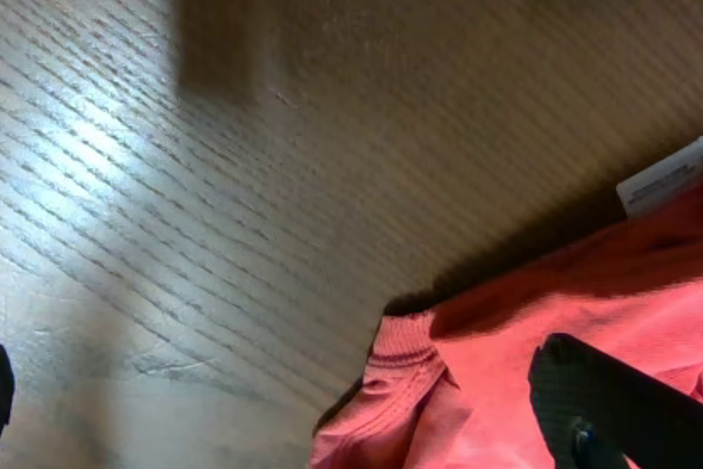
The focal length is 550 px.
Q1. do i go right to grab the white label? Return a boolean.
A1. true

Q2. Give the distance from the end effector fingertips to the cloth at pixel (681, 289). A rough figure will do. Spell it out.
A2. five inches

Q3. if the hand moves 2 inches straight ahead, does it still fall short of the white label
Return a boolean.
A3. true

